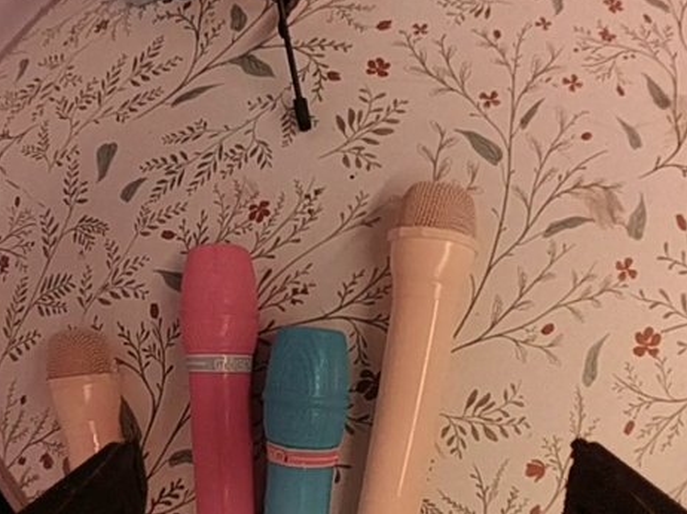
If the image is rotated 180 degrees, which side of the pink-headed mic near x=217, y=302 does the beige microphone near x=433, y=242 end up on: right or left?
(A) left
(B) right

A

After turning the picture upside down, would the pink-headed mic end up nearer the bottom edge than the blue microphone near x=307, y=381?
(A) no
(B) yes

B

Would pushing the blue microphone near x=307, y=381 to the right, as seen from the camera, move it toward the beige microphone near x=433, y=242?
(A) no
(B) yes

B

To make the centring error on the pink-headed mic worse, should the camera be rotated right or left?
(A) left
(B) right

B

